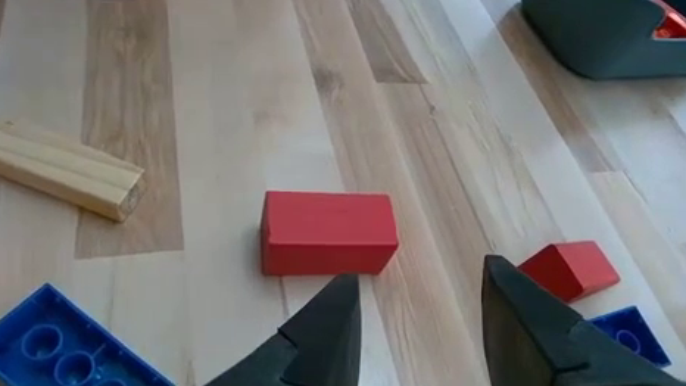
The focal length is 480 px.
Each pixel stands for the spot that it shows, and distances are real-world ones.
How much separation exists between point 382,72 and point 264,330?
0.20 meters

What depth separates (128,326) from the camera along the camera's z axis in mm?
199

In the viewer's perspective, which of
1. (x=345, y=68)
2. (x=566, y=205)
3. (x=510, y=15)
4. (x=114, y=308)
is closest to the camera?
(x=114, y=308)

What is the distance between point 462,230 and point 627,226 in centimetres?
12.3

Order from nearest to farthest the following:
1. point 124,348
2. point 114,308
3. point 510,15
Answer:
point 124,348, point 114,308, point 510,15

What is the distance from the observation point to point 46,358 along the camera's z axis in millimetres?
166

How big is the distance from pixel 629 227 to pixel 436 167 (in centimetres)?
13.6

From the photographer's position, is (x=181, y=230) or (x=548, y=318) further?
(x=181, y=230)

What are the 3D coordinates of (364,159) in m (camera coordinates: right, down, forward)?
(0.013, -0.019, 0.285)

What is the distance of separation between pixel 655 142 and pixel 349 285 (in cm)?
37.0

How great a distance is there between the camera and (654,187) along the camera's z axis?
335mm

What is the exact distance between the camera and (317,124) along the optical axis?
0.29 meters

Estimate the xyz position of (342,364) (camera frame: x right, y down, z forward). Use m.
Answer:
(0.000, 0.027, 0.075)

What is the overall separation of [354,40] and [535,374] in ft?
1.03

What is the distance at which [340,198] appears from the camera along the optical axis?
0.23 meters

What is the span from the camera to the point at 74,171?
8.65 inches

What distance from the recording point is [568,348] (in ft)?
0.21

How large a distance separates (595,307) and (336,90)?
20.3 centimetres

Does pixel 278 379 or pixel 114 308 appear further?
pixel 114 308

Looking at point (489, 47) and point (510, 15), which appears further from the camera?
point (510, 15)

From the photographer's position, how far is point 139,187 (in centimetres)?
23.0

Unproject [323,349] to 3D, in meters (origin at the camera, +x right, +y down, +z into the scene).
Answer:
(-0.003, 0.024, 0.071)

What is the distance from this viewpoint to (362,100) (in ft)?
1.03
